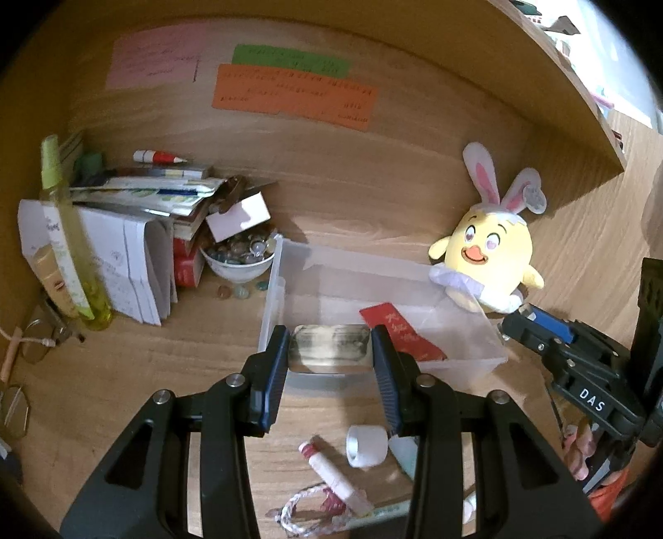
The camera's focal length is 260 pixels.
What distance is point (252, 275) from the camera at?

~0.303 m

Estimate, in the real 3D scene, the distance from point (252, 275) to point (129, 342).

~0.175 m

How far away from the viewer does point (194, 367) sit?

~0.217 m

